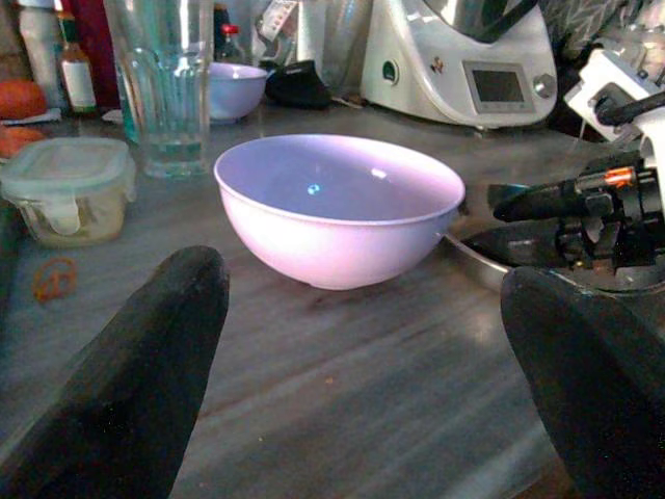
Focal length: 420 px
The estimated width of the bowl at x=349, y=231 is 11.5cm.
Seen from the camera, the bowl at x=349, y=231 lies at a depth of 18.8cm.
